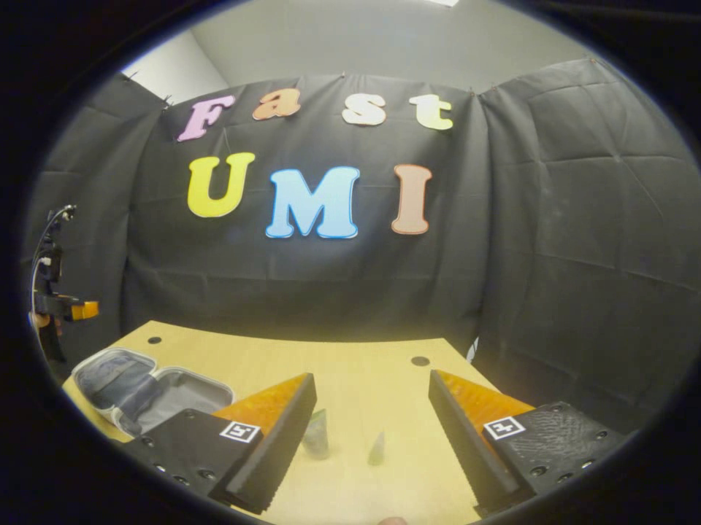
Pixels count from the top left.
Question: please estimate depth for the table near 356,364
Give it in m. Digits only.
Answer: 0.573

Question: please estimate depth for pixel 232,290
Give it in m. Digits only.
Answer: 0.825

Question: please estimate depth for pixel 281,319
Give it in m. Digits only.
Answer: 0.840

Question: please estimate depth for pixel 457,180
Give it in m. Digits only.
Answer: 0.792

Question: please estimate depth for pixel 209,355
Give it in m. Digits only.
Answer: 0.537

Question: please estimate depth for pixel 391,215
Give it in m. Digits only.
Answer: 0.815

